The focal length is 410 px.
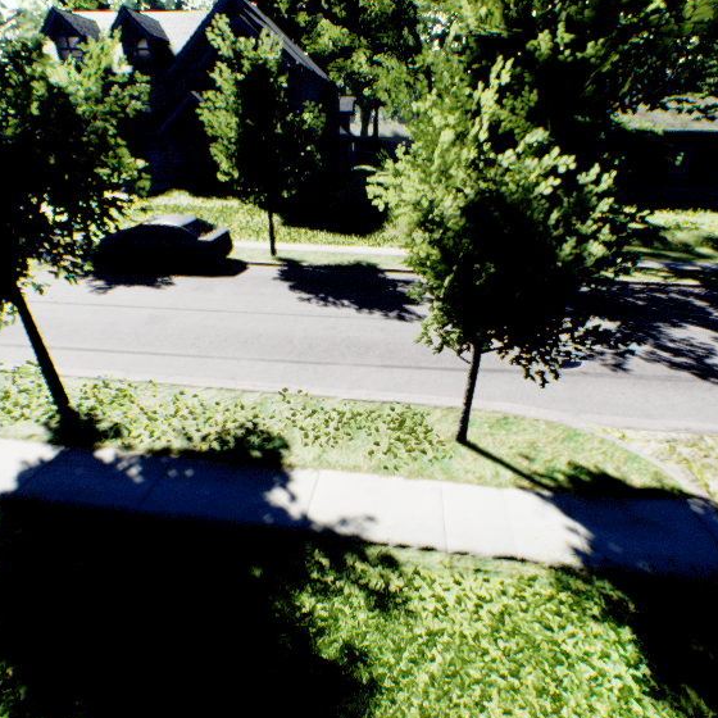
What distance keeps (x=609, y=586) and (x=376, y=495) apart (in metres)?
2.85

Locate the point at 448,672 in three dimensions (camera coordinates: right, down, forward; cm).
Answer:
(80, 284, 357)

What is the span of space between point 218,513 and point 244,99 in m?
13.6

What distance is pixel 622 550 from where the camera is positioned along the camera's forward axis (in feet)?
15.9

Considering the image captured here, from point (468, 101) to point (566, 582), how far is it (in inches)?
191

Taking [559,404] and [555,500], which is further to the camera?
[559,404]

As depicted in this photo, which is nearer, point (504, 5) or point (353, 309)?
point (504, 5)

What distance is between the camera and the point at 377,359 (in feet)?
30.6

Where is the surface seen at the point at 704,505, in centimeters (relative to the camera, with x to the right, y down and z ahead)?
(471, 201, 549)

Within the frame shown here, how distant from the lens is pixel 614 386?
8397 millimetres

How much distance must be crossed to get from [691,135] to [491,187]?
34.4m

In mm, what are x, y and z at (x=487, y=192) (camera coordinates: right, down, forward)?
(1170, -1498, 3798)

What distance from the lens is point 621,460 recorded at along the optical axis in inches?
247

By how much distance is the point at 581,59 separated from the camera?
3.62 m

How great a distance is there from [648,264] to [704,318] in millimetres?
5788

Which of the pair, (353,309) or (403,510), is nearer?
(403,510)

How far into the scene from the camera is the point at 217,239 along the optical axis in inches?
593

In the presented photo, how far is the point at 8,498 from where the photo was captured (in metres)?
5.44

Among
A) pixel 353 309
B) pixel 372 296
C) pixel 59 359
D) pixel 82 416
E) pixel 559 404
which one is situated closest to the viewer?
pixel 82 416

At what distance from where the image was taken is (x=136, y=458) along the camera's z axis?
616 cm

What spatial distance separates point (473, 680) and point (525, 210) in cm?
433

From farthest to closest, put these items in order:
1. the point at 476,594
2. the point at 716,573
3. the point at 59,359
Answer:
the point at 59,359
the point at 716,573
the point at 476,594

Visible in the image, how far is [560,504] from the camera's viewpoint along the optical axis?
18.0 ft
